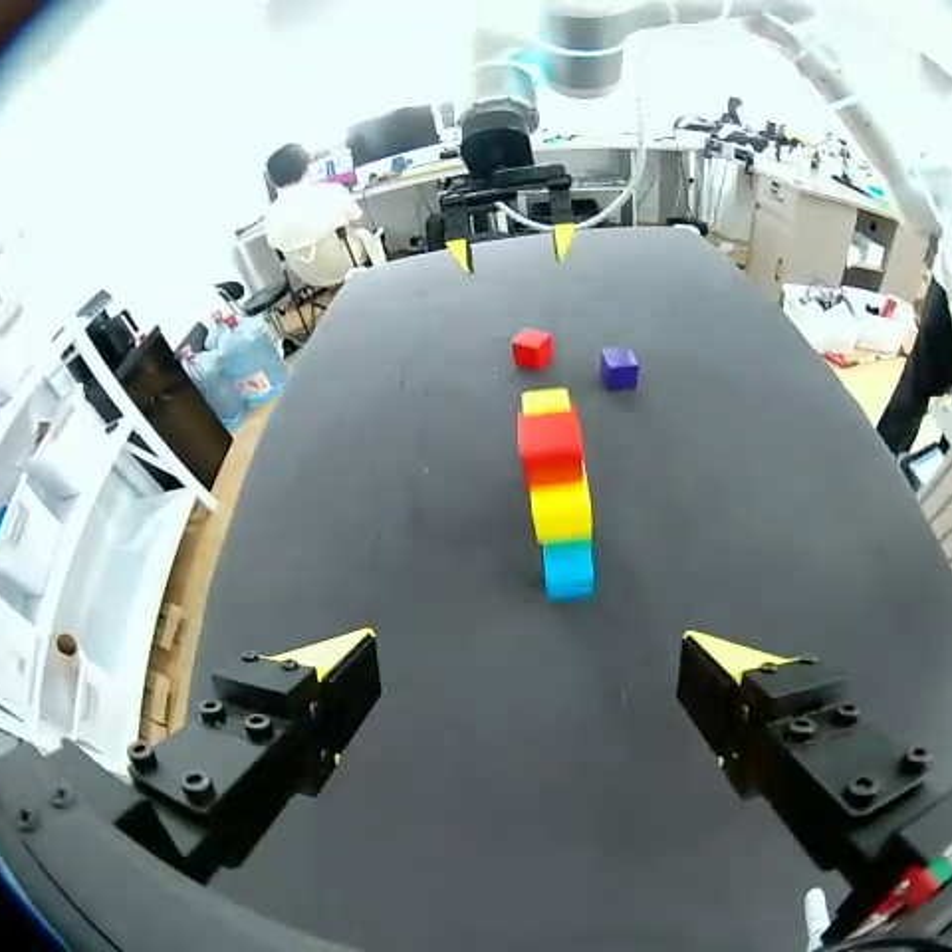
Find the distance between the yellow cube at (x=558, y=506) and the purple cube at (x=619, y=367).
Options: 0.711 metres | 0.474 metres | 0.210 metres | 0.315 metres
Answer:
0.210 metres
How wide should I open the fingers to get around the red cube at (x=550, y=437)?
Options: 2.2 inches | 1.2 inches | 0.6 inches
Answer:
1.2 inches
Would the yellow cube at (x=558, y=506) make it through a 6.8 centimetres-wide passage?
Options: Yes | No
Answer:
Yes
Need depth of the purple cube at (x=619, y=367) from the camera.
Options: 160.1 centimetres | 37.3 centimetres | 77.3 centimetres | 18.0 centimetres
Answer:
37.3 centimetres
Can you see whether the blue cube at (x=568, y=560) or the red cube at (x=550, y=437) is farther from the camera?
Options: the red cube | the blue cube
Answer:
the blue cube
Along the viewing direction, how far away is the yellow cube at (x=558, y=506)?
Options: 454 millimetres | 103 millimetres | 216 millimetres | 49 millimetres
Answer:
216 millimetres
